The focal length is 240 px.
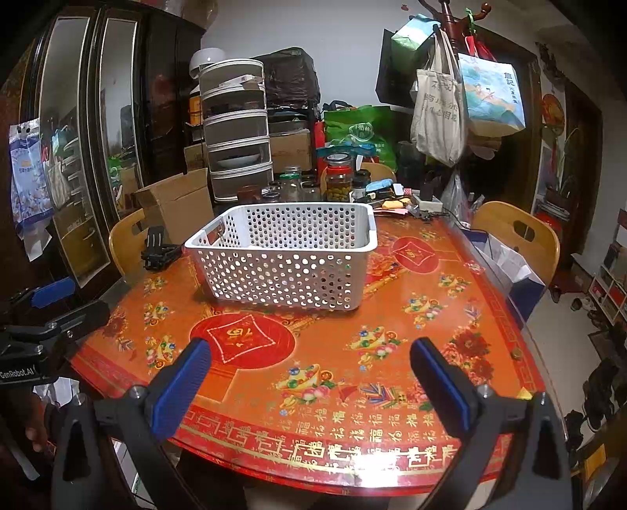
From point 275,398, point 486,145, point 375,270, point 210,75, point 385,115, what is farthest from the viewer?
point 385,115

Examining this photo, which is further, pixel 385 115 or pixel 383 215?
pixel 385 115

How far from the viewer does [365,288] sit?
43.5 centimetres

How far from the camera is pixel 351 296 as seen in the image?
0.354 m

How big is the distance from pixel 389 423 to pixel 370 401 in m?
0.037

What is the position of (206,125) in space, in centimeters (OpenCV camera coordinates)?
(-36.4, -50.2, 67.6)

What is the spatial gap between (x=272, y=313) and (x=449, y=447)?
333 mm

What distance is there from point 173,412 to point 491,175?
1316mm

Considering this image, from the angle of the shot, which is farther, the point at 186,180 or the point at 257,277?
the point at 186,180

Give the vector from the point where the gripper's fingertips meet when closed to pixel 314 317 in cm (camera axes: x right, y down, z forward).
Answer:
(0.5, 4.0, 25.4)

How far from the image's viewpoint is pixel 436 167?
1.028 m

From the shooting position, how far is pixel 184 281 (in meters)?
0.495

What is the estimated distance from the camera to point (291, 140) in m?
1.070

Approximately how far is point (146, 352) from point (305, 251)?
315 mm

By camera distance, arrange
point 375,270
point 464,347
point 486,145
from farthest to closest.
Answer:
point 486,145, point 375,270, point 464,347

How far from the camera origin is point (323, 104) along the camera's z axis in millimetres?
1268

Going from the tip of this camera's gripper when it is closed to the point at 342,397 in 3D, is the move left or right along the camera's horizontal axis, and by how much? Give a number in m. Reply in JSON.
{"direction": "right", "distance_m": 0.037}

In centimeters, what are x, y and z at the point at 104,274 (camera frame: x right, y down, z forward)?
(-86.0, 2.1, 73.5)

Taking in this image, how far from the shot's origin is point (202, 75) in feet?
1.936

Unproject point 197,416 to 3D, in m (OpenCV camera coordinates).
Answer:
(-0.142, 0.183, 0.237)

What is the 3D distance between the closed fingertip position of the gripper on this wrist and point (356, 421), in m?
0.176

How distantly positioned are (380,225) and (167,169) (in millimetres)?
1166

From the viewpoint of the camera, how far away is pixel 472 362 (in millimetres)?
270

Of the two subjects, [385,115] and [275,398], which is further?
[385,115]

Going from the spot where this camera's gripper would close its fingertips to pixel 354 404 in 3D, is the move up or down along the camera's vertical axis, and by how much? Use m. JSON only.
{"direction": "down", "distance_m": 0.123}

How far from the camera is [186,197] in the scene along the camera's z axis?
638 millimetres

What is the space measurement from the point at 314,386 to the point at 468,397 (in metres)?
0.243
